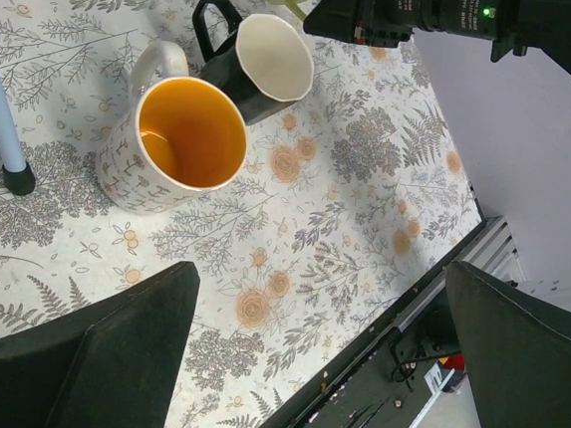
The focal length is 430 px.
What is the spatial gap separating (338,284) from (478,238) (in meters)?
0.35

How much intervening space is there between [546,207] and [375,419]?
50.0 centimetres

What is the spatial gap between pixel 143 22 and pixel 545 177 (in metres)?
0.68

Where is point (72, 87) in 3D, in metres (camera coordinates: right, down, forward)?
(-0.186, -0.112, 0.394)

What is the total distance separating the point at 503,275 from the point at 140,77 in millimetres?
705

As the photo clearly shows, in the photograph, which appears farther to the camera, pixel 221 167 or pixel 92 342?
pixel 221 167

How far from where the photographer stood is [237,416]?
0.43 m

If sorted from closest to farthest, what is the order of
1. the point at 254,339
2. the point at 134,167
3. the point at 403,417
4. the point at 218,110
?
the point at 134,167, the point at 218,110, the point at 254,339, the point at 403,417

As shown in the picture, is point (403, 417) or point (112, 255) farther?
point (403, 417)

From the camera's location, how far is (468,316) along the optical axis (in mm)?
122

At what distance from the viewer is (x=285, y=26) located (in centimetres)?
40.1

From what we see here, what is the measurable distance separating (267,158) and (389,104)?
0.26 meters

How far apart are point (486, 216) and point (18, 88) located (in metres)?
0.78

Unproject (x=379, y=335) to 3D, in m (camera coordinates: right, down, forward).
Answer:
(0.125, 0.162, 0.561)

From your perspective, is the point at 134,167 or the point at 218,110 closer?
the point at 134,167

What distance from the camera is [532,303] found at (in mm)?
96

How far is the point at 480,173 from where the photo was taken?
80.1cm

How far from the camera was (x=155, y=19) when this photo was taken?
45.0 centimetres

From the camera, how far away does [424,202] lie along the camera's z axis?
26.03 inches

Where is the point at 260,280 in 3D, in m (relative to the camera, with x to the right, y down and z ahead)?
(-0.026, 0.072, 0.472)

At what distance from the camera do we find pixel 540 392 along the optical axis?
81mm

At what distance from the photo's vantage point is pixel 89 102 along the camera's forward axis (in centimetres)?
40.0

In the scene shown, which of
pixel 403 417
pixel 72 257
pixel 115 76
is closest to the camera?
pixel 72 257
